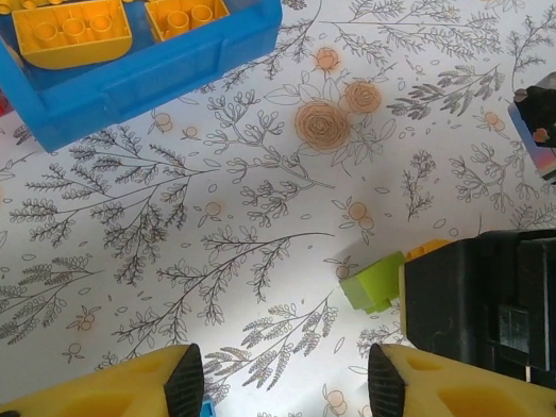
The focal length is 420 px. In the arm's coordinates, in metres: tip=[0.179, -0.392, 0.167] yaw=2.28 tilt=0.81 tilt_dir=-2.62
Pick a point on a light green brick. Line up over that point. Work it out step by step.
Light green brick: at (375, 281)
Going straight down, the gripper lands at: (231, 362)
Offset right in the image ≈ 0.077 m
Offset up in the image ≈ 0.042 m
Image right, in the arm's axes = (cos(yaw), sin(yaw)) = (cos(2.28), sin(2.28)) = (-0.651, 0.759)
Image up, in the arm's axes = (-sin(yaw), cos(yaw)) = (-0.759, -0.651)
Move = offset right · image right + offset up · image up = 0.077 · (-0.651, 0.759) + 0.042 · (-0.759, -0.651) = (-0.082, 0.031) m
New position = tip + move = (0.179, -0.392) + (-0.082, 0.031) = (0.097, -0.361) m
Length of the move = √((-0.082)² + 0.031²) = 0.088 m
Lined up to begin with (within 0.02 m)? 0.088 ≥ 0.02, so no
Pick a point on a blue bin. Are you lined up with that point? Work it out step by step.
Blue bin: at (148, 74)
Going straight down, the gripper lands at: (231, 362)
Offset right in the image ≈ -0.054 m
Offset up in the image ≈ 0.145 m
Image right, in the arm's axes = (cos(yaw), sin(yaw)) = (cos(2.28), sin(2.28)) = (-0.651, 0.759)
Image up, in the arm's axes = (-sin(yaw), cos(yaw)) = (-0.759, -0.651)
Move = offset right · image right + offset up · image up = -0.054 · (-0.651, 0.759) + 0.145 · (-0.759, -0.651) = (-0.075, -0.135) m
New position = tip + move = (0.179, -0.392) + (-0.075, -0.135) = (0.104, -0.527) m
Length of the move = √((-0.075)² + (-0.135)²) = 0.154 m
Lined up (within 0.02 m)? 0.154 ≥ 0.02, so no
